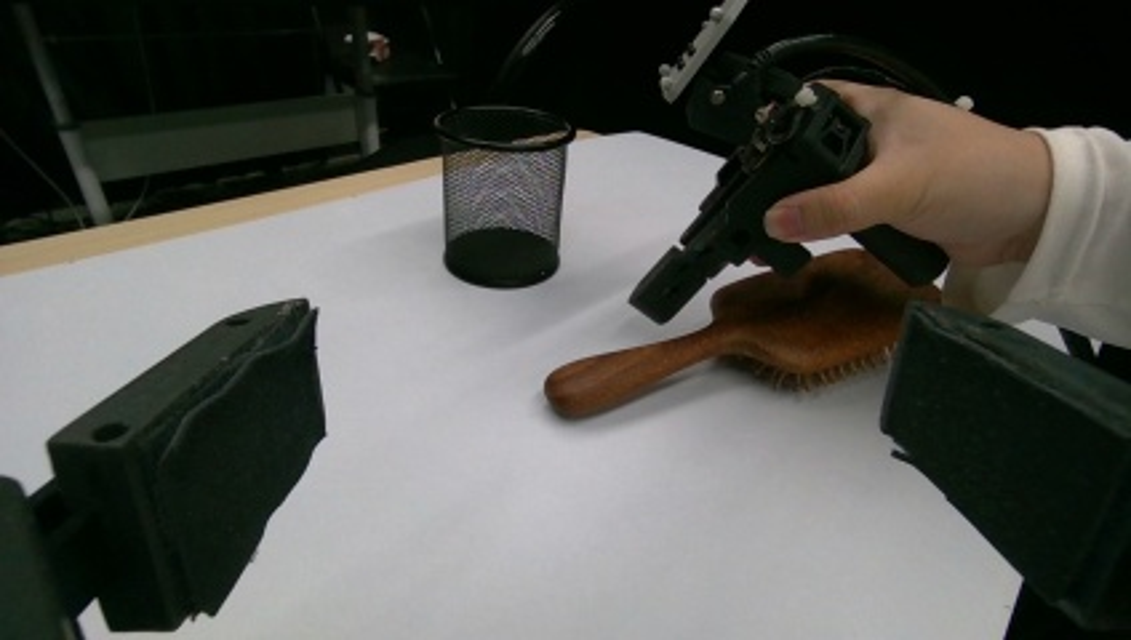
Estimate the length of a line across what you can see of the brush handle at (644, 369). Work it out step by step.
Actual size ≈ 10.0 cm
Edges: (546, 398), (726, 346)
Apparent size = √((726 − 546)² + (398 − 346)²) = 187 px
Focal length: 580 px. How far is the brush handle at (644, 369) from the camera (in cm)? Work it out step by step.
Distance = focal length × actual size ÷ apparent size = 580 × 10.0 ÷ 187 = 31.0 cm
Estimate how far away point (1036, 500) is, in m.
0.07
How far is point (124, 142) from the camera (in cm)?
142.1
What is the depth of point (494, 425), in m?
0.28
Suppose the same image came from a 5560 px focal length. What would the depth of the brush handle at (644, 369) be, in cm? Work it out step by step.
Distance = focal length × actual size ÷ apparent size = 5560 × 10.0 ÷ 187 = 297.3 cm
